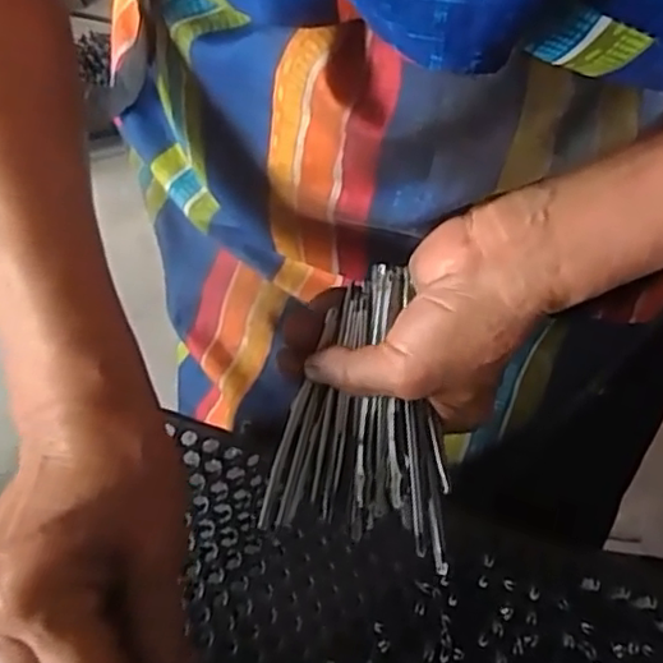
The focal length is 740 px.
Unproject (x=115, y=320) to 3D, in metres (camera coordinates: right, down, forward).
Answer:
(-0.086, -0.006, 0.318)

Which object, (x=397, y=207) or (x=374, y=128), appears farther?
(x=397, y=207)

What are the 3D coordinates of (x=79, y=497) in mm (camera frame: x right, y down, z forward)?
(-85, 56, 273)

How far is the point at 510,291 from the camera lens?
291mm

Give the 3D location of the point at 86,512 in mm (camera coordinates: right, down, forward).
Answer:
(-81, 60, 269)

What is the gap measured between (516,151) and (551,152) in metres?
0.015

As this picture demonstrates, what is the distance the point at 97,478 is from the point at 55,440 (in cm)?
2.9

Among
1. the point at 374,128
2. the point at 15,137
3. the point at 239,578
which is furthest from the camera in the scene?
the point at 239,578

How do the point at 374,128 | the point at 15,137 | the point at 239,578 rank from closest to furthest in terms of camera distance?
the point at 374,128 → the point at 15,137 → the point at 239,578

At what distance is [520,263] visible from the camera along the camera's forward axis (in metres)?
0.292

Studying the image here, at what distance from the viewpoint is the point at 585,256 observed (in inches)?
11.30

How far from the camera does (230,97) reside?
0.325m

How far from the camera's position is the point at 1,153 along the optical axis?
1.010ft

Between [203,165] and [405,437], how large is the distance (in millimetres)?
190

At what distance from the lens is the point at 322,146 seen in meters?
0.304

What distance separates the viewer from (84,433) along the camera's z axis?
28.9cm

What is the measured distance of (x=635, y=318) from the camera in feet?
1.272

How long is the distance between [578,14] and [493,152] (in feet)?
0.268

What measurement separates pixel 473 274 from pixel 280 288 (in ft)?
0.585

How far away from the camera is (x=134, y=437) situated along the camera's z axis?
11.46 inches

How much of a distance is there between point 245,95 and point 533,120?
0.402ft

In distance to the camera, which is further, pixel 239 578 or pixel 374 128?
pixel 239 578
